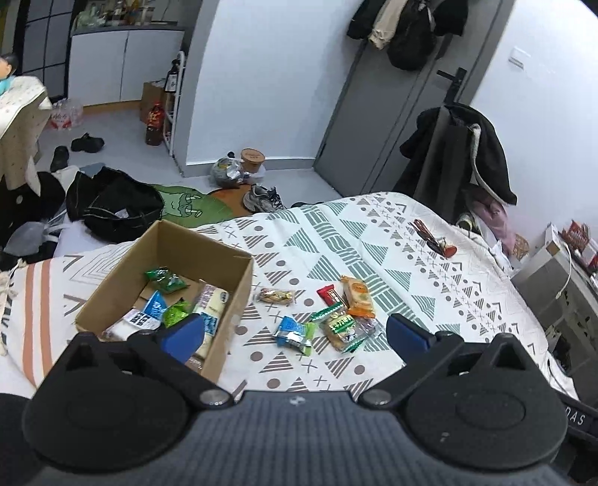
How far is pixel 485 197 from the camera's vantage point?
0.839 metres

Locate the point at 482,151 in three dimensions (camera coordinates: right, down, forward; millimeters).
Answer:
(648, -337, 766)

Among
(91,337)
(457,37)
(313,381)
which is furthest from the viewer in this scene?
(457,37)

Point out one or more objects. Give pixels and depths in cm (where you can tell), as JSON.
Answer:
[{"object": "cardboard box", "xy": [232, 299]}, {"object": "bed", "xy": [430, 284], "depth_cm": 57.4}, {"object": "lone nut bar", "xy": [276, 296], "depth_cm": 42.6}]

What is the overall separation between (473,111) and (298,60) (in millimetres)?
928

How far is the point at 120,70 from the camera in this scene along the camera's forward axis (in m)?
1.531

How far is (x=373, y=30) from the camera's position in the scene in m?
1.026

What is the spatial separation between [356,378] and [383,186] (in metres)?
1.313

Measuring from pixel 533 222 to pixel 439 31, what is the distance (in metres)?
0.957

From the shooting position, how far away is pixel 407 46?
39.68 inches

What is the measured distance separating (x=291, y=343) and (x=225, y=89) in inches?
49.05

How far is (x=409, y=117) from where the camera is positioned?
125.3cm

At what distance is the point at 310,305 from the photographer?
0.444 m

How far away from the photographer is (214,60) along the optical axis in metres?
1.013

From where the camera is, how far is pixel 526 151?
2.701 feet

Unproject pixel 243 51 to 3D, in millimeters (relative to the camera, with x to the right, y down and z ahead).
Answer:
(-246, -926, 1048)

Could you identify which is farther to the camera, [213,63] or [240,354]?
[213,63]

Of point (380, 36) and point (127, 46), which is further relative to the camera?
point (127, 46)
